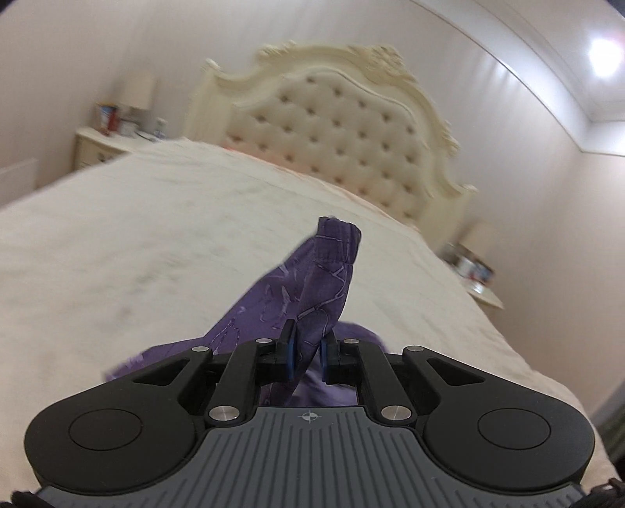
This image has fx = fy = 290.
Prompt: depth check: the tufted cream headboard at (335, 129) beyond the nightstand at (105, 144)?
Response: Yes.

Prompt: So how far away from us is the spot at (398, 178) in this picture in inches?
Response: 62.2 inches.

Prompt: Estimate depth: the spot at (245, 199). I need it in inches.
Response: 39.9 inches.

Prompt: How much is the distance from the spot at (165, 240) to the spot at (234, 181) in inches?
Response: 22.4 inches.

